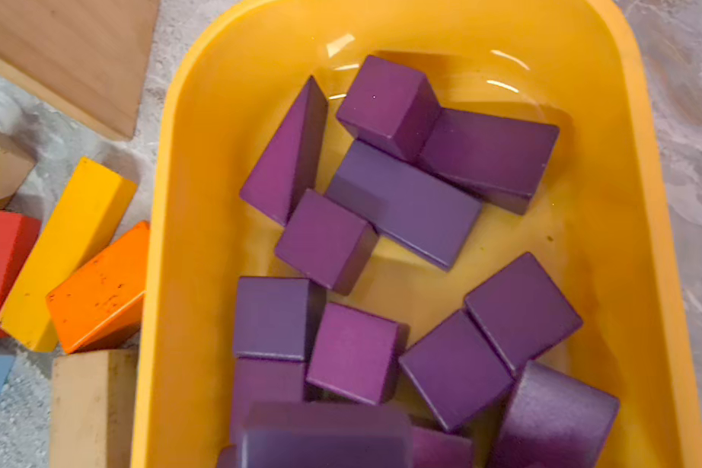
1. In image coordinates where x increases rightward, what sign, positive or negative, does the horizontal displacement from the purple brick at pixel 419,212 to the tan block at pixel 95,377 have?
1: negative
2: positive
1
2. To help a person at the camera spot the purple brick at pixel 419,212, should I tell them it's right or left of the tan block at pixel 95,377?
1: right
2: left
1
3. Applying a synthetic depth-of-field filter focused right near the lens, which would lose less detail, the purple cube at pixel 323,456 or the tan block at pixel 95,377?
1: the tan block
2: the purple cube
2
